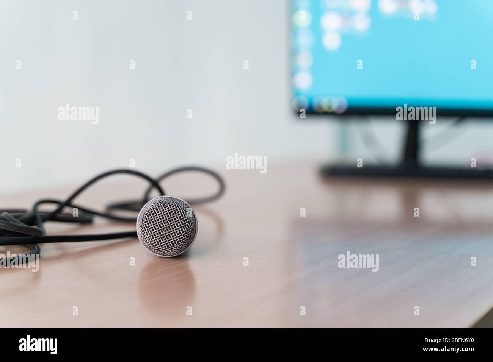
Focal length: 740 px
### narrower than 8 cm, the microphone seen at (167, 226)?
Yes

